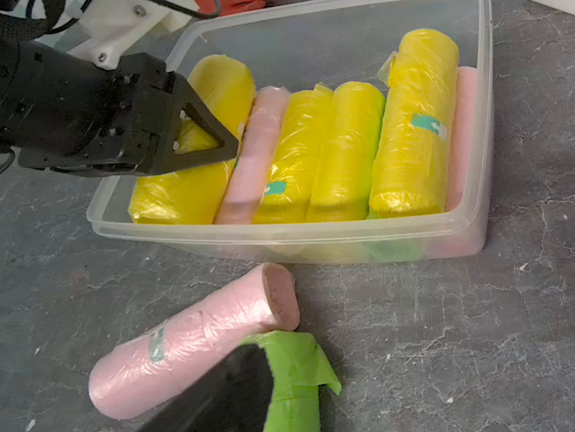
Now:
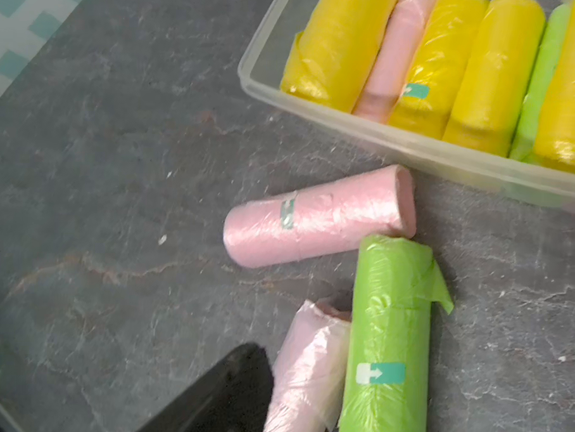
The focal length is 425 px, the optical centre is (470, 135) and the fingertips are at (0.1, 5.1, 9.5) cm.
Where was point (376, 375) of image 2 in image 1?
out of view
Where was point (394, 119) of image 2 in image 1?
[256, 219]
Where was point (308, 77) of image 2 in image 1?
[149, 200]
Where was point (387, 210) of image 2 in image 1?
[257, 309]
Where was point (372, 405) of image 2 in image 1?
out of view
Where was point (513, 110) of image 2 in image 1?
[364, 179]
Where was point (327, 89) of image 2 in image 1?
[174, 206]
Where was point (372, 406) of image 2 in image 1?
out of view
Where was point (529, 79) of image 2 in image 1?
[375, 150]
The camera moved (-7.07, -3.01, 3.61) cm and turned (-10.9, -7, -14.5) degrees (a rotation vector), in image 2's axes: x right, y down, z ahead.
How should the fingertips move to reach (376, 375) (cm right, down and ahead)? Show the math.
Match in image 1: out of view, so can't triangulate
Depth ≈ 25.1 cm
Right of the camera ≈ -5.6 cm
Down from the camera ≈ 13.2 cm
From the fingertips = (right, down, depth) - fingertips = (-5.6, 13.2, 25.1) - (0.1, 5.1, 9.5) = (-5.7, 8.1, 15.6) cm
If I closed now, would that point be between the fingertips? no
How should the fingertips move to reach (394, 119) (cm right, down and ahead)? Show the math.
Match in image 1: (256, 219)
Lens distortion: small
With the camera's turn undone = (256, 219) rotated by (10.9, 7, 14.5) degrees = (315, 89)
Disparity in x = 315 - 394 = -79 px
Pixels from centre = 315 - 470 = -155 px
Depth = (focal length × move right - pixels from centre × move ahead) / disparity = (425 × (-7.07) - (-155) × 3.61) / (-79) = (-3004.75 - (-559.55)) / (-79) = -2445.2 / (-79) = 31.0 cm
Right of the camera = (x - centre x) × depth / focal length = (394 - 470) × 31.0 / 425 = -5.5 cm
Down from the camera = (y - centre y) × depth / focal length = (119 - 135) × 31.0 / 425 = -1.2 cm
From the fingertips = (right, down, depth) - fingertips = (-5.5, -1.2, 31.0) - (0.1, 5.1, 9.5) = (-5.6, -6.3, 21.5) cm
If I closed now, would that point be between the fingertips? no
